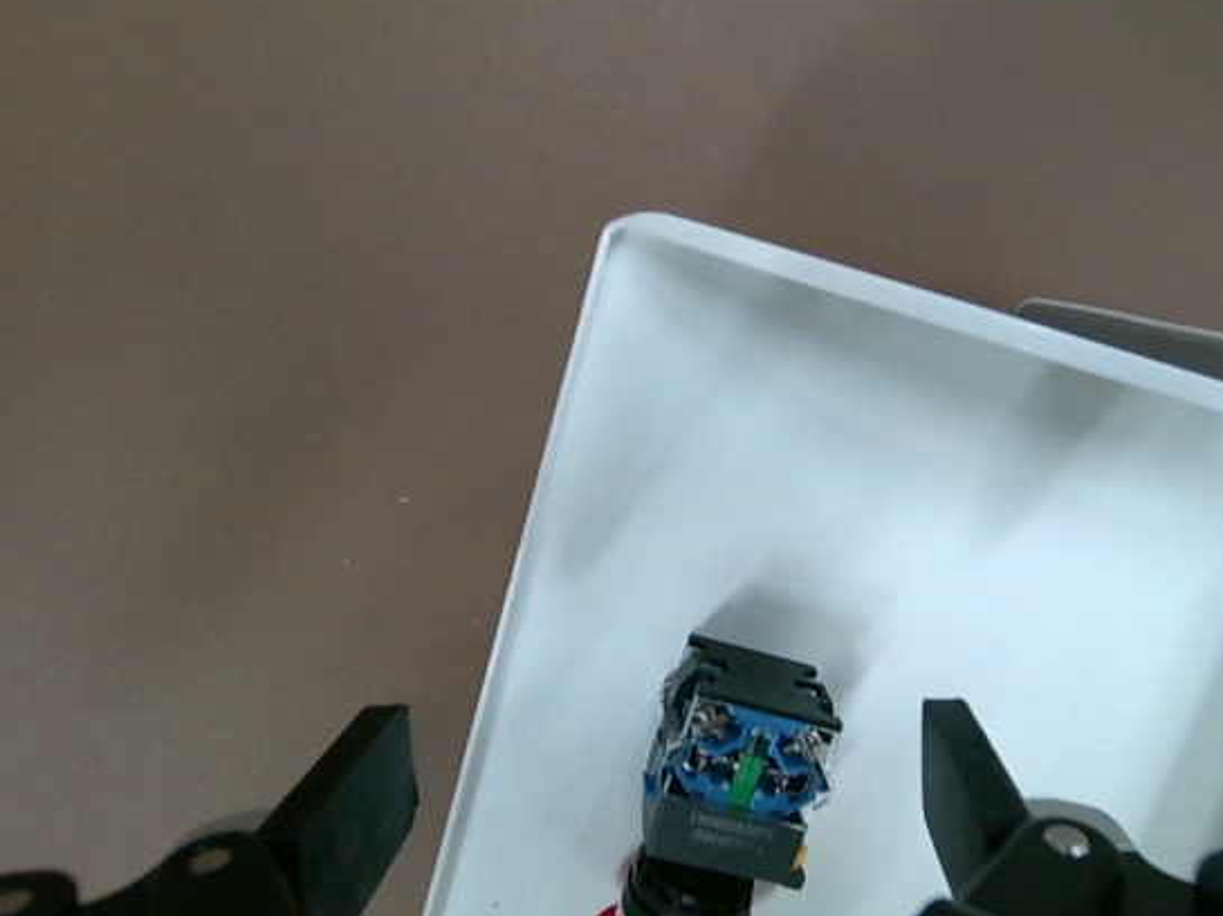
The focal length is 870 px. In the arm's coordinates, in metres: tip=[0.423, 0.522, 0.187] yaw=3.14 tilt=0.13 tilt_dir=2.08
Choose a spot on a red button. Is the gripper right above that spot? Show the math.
Red button: pixel (737, 786)
Where the gripper would land: (664, 629)
Gap right in the image ≈ 0.013 m
Gap up in the image ≈ -0.014 m
Image right, in the arm's axes = (cos(yaw), sin(yaw)) = (cos(3.14), sin(3.14)) = (-1.000, 0.002)
Image up, in the arm's axes = (-sin(yaw), cos(yaw)) = (-0.002, -1.000)
Move = gap right * image right + gap up * image up = 0.013 * (-1.000, 0.002) + (-0.014) * (-0.002, -1.000) = (-0.013, 0.014) m
Target = tip + move = (0.423, 0.522) + (-0.013, 0.014) = (0.410, 0.536) m
Distance to move = sqrt((-0.013)^2 + 0.014^2) = 0.019 m
Lined up (within 0.02 m)? 0.019 < 0.02, so yes
